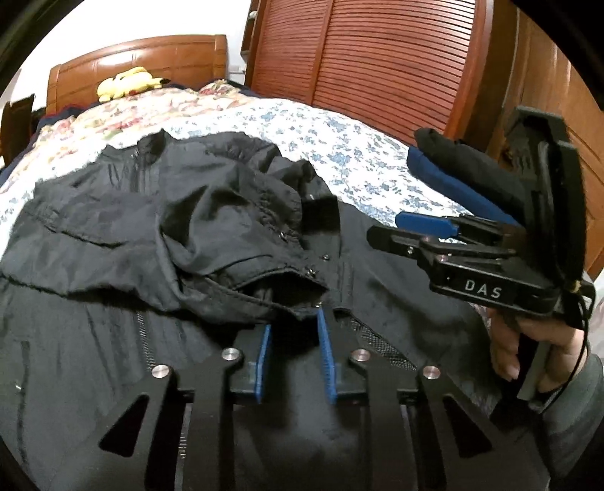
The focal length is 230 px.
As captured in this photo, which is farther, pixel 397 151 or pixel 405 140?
pixel 405 140

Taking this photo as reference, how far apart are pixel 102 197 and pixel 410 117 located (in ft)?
2.823

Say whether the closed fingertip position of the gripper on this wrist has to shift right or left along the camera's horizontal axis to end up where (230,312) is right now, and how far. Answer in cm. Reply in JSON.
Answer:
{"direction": "left", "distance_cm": 3.7}

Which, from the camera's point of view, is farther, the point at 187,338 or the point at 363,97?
the point at 363,97

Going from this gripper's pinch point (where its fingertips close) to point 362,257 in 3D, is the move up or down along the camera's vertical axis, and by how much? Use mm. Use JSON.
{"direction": "up", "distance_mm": 33}

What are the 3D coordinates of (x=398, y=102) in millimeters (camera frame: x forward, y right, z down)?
(633, 363, -536)

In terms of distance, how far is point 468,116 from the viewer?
1.531 feet

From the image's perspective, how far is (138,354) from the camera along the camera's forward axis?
0.407 feet

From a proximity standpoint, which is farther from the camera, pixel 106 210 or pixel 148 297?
pixel 106 210

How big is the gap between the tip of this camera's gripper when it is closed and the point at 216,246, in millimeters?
67

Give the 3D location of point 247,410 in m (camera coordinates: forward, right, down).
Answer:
(0.114, -0.028, 0.091)

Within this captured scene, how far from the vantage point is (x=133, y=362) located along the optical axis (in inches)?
4.67

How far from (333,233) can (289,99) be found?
1.138 metres

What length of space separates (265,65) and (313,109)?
82.9cm

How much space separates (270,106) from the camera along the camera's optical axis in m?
0.654

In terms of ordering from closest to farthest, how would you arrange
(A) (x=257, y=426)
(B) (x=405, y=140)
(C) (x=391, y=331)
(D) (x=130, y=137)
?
(A) (x=257, y=426)
(C) (x=391, y=331)
(D) (x=130, y=137)
(B) (x=405, y=140)

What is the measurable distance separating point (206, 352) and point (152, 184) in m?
0.291

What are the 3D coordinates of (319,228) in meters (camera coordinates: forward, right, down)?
(0.247, 0.026, -0.029)

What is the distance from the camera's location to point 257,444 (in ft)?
0.328

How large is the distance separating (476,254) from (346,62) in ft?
3.276

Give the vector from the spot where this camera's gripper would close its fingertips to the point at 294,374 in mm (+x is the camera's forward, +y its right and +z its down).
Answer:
(5, 0, 41)

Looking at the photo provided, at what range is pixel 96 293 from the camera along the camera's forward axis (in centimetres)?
14.7

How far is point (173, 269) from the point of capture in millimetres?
148

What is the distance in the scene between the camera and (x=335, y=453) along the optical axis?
0.335ft

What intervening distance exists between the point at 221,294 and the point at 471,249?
162mm

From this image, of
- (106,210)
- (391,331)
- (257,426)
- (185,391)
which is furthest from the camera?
(106,210)

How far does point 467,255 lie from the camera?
0.124m
